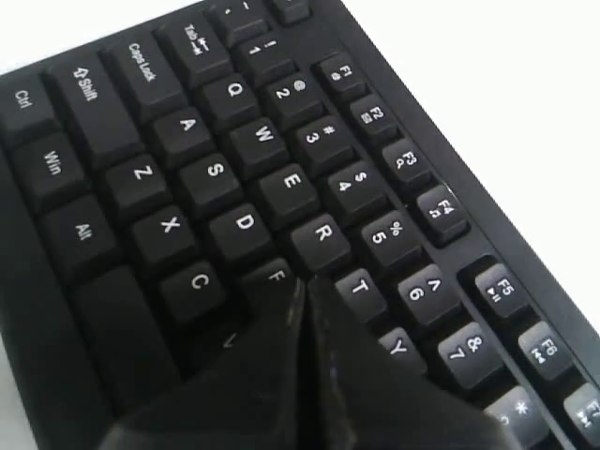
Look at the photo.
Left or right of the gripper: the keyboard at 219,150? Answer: Left.
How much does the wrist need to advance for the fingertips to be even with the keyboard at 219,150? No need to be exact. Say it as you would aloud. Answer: Four centimetres.
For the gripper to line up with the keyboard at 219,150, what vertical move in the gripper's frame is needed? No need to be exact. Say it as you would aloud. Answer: Up: four centimetres.
